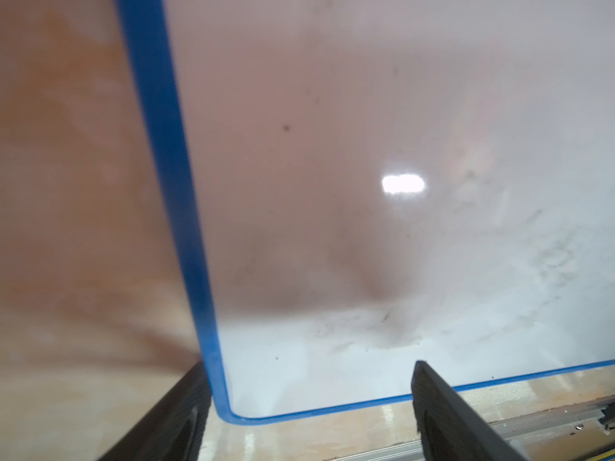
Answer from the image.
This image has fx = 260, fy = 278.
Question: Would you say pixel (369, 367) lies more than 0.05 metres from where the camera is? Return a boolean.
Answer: true

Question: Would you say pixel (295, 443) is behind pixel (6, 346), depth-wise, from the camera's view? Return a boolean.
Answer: true

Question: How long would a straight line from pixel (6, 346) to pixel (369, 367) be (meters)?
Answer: roughly 0.122 metres

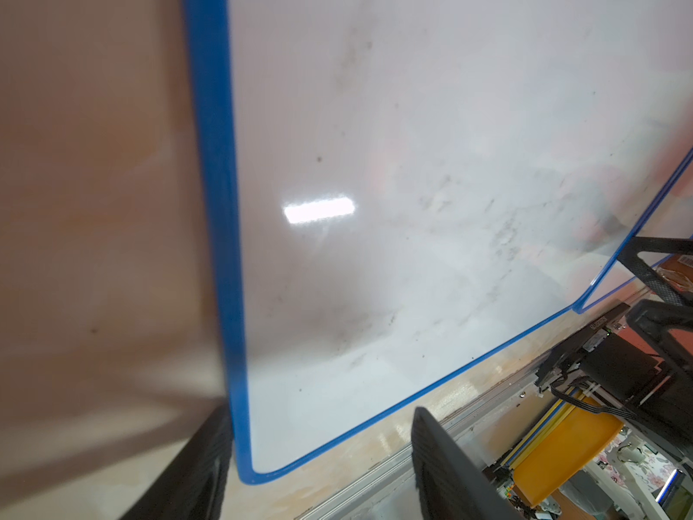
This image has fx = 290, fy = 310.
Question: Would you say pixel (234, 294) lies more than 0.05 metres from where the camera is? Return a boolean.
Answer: true

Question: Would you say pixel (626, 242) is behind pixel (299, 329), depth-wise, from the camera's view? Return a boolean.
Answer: true

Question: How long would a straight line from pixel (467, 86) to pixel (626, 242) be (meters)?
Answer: roughly 0.263 metres

